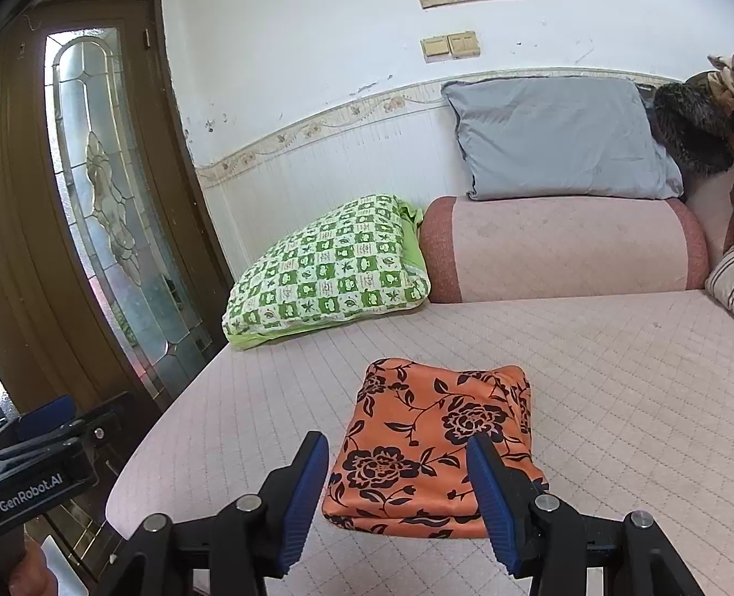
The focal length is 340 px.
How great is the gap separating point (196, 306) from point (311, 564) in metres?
1.110

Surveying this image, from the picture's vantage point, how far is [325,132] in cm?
105.5

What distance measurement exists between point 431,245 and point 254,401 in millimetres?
550

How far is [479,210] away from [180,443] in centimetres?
85.7

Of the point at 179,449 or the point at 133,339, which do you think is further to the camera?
the point at 133,339

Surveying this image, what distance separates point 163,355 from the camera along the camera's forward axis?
39.97 inches

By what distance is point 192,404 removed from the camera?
2.131 feet

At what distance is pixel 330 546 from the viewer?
0.968 feet

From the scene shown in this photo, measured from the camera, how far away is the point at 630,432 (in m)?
0.313

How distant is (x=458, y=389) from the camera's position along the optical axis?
0.418 metres

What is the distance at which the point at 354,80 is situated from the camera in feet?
3.100

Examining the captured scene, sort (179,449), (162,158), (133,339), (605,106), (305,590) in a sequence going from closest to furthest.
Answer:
(305,590) → (179,449) → (605,106) → (133,339) → (162,158)

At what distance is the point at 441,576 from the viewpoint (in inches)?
9.29

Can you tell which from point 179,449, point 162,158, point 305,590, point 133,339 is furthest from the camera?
point 162,158

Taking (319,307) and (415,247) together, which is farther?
(415,247)

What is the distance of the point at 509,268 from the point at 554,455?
0.493m

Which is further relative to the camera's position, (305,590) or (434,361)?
(434,361)

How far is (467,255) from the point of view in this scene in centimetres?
77.6

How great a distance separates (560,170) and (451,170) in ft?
1.125

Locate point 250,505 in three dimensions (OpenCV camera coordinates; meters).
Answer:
(-0.032, 0.052, 0.071)

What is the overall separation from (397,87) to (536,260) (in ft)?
2.238

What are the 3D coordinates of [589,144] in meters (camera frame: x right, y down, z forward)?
(0.559, -0.430, 0.677)

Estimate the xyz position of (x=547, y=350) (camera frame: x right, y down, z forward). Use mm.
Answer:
(313, 84, 523)
